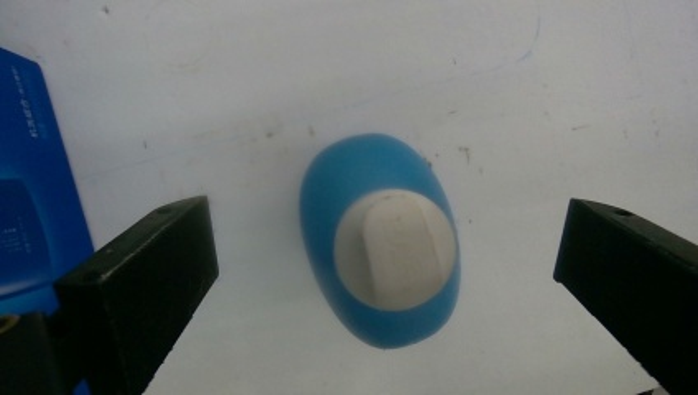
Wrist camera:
Q: I need to know if the spot at pixel [119, 183] is closer than 10 centimetres to the camera.
A: Nope
Q: At what distance from the camera does the spot at pixel [451, 23] appear? Use a full sentence.
A: The range from the camera to the spot at pixel [451, 23] is 28 centimetres.
Q: the camera and the carton near [32, 190] more than 10 centimetres apart?
A: Yep
Q: Next: the spot at pixel [320, 56] or the blue bottle near [379, 247], which is closer to the camera? Use a full sentence.
A: The spot at pixel [320, 56] and the blue bottle near [379, 247] differ in depth, and the closer of them is the blue bottle near [379, 247].
Q: How distant is the blue bottle near [379, 247] from the carton near [32, 190]? Use a full sentence.
A: From the carton near [32, 190] to the blue bottle near [379, 247] it is 25 centimetres.
Q: depth from camera for the spot at pixel [264, 74]
Use a full sentence.
A: In this image, the depth of the spot at pixel [264, 74] is roughly 27 centimetres.
Q: Tell me if the spot at pixel [323, 338] is nearer to the camera than 18 centimetres.
A: Nope
